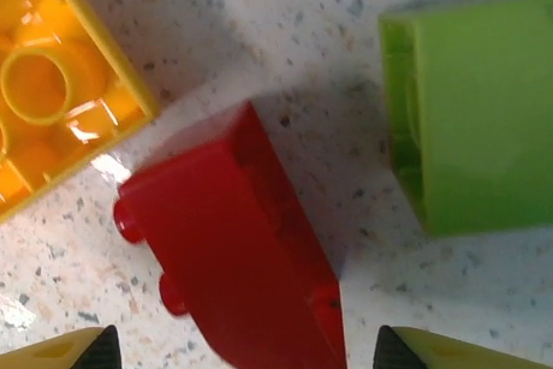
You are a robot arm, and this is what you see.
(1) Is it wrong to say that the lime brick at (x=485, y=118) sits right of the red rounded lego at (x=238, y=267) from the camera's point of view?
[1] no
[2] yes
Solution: [1] no
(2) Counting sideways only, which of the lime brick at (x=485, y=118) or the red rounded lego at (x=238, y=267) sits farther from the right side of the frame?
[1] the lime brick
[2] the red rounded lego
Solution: [2] the red rounded lego
